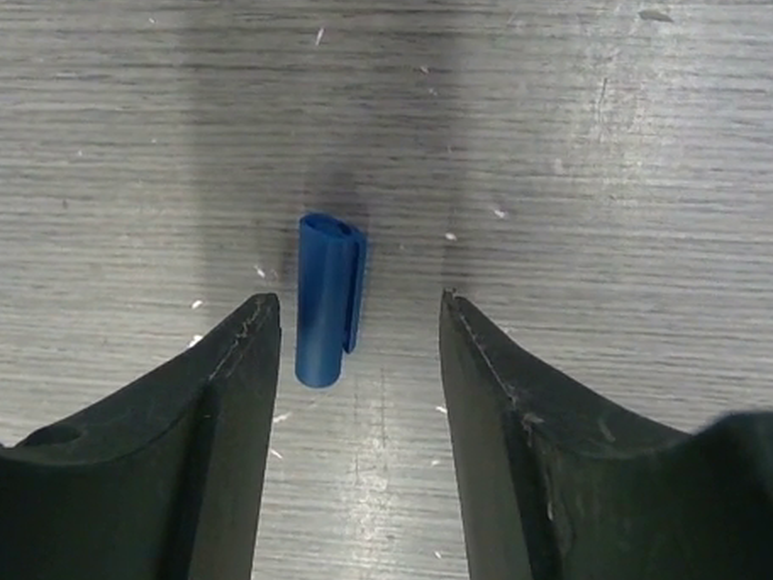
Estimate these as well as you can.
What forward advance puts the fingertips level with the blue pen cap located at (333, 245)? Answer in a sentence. The along-axis distance from the fingertips to the blue pen cap located at (333, 245) works out to 0.6 cm.
